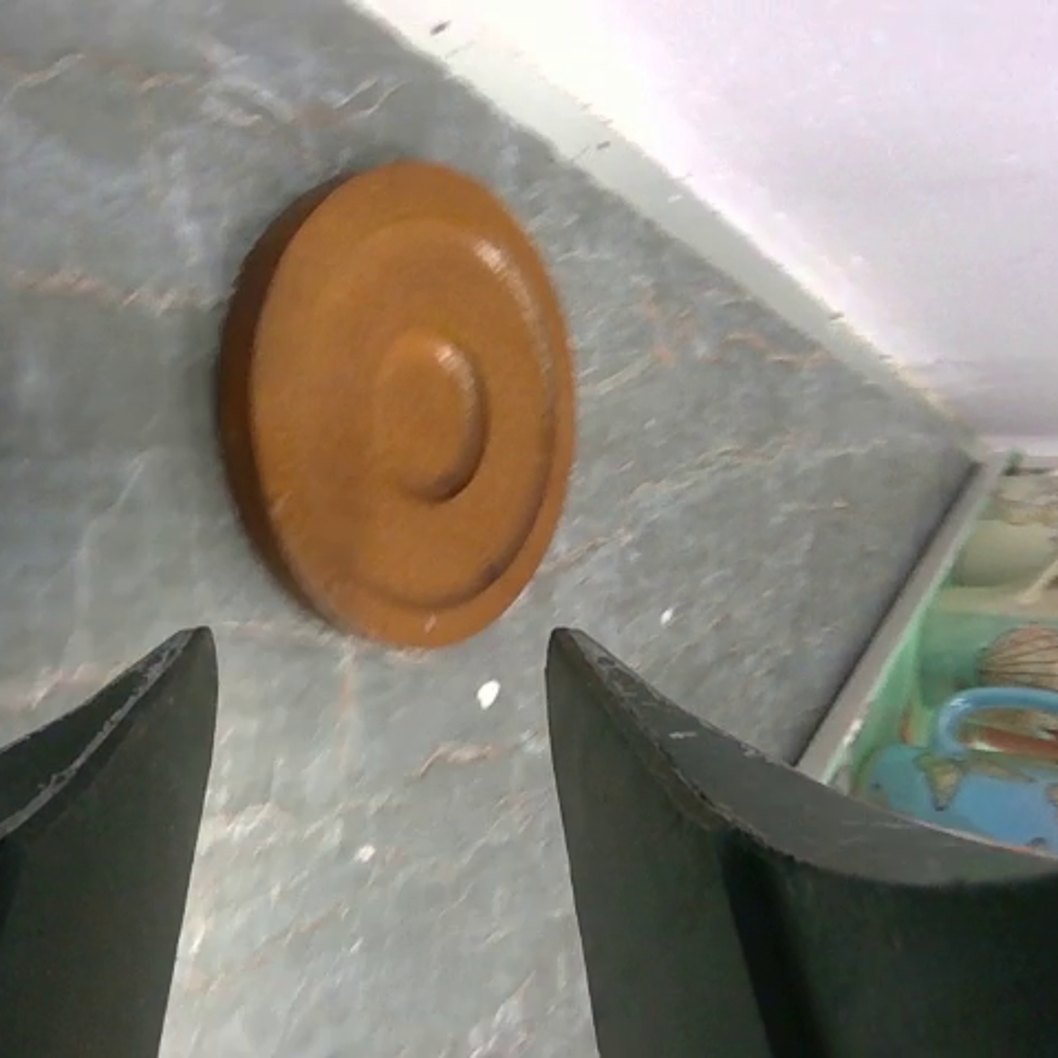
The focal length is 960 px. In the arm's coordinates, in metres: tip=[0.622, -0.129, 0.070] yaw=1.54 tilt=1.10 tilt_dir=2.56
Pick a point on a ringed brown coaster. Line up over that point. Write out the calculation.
Ringed brown coaster: pixel (400, 424)
Going straight down, the gripper lands at: (189, 624)
Offset right in the image ≈ 0.051 m
Offset up in the image ≈ 0.042 m
Image right, in the arm's axes = (cos(yaw), sin(yaw)) = (cos(1.54), sin(1.54)) = (0.031, 1.000)
Image up, in the arm's axes = (-sin(yaw), cos(yaw)) = (-1.000, 0.031)
Move = offset right × image right + offset up × image up = 0.051 × (0.031, 1.000) + 0.042 × (-1.000, 0.031) = (-0.040, 0.052) m
Target = tip + move = (0.622, -0.129) + (-0.040, 0.052) = (0.582, -0.077) m
Length of the move = √((-0.040)² + 0.052²) = 0.066 m
Lined up before moving (within 0.02 m)? 0.066 ≥ 0.02, so no
